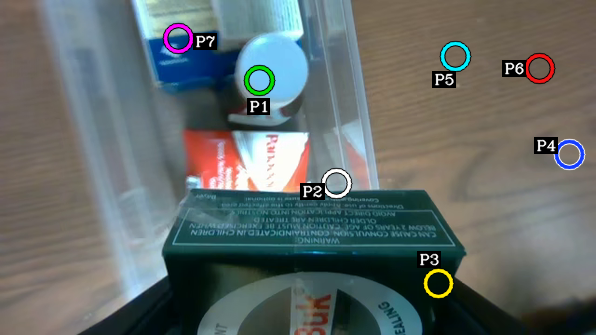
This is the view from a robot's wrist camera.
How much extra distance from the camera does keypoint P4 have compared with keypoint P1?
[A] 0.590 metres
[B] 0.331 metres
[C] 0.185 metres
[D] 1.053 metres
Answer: [C]
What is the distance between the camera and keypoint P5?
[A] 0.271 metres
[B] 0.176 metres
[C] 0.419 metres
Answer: [A]
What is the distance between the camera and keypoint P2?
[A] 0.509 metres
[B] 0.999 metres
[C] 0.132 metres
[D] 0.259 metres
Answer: [D]
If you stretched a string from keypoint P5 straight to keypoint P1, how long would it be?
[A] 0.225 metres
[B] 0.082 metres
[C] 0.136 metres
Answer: [A]
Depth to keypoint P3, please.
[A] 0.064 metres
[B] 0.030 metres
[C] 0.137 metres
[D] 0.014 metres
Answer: [A]
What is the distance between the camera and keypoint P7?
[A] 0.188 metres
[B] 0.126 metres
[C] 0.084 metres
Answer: [A]
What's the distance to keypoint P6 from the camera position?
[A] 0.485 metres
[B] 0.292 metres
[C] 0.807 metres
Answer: [B]
